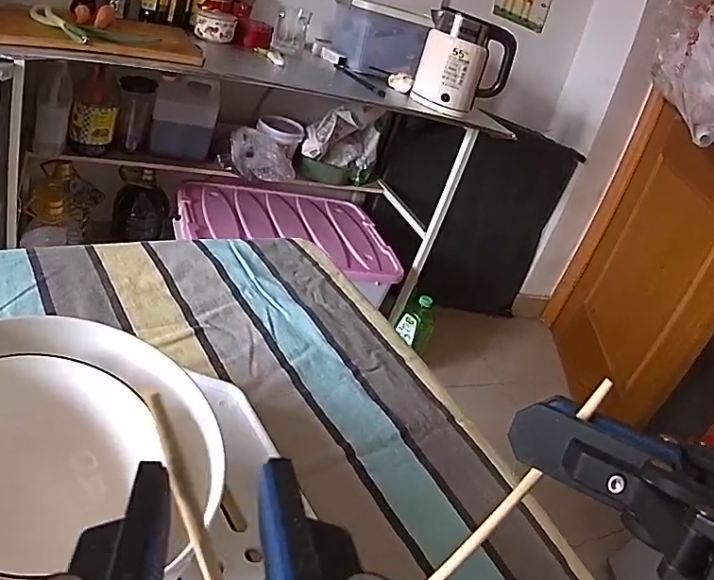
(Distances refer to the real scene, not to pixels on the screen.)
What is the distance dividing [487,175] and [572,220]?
0.465 meters

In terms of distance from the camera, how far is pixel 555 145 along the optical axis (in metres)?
1.809

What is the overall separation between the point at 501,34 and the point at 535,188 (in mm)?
746

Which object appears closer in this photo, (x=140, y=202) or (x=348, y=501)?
(x=348, y=501)

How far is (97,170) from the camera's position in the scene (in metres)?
1.376

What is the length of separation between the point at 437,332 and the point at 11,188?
4.424 feet

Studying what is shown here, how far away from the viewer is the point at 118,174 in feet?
4.632

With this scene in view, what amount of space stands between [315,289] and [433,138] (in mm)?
1154

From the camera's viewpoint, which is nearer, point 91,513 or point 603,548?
point 91,513

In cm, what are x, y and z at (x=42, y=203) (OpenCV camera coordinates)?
(-70.8, -21.0, 118.4)

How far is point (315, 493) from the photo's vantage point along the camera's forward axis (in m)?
0.335

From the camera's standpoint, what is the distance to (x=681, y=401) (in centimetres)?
145.3

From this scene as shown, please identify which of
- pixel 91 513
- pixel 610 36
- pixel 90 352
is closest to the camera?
pixel 91 513

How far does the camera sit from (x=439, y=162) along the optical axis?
1.536m

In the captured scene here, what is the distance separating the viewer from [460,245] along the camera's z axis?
6.237 feet

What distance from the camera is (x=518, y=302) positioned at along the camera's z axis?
2.174 metres

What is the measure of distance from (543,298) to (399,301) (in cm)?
89.6

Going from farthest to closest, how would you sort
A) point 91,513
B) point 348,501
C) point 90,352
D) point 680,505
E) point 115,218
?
point 115,218 > point 348,501 > point 90,352 > point 91,513 > point 680,505

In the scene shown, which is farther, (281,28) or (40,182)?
(281,28)

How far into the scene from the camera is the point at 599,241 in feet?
6.612

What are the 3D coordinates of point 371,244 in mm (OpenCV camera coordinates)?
(40, -118, 1509)

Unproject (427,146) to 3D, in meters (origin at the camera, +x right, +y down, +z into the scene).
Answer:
(0.207, -0.394, 1.587)

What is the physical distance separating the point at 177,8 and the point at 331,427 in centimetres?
123.3
